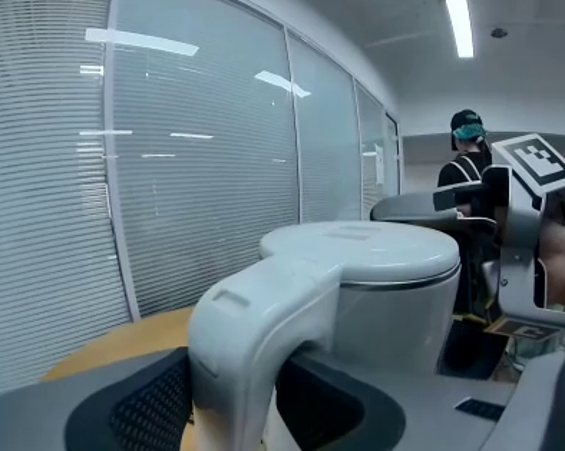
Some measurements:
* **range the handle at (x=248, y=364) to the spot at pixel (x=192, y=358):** 2.7 cm
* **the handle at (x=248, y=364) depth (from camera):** 6.2 cm
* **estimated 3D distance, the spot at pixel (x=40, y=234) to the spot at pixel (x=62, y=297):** 22.4 cm
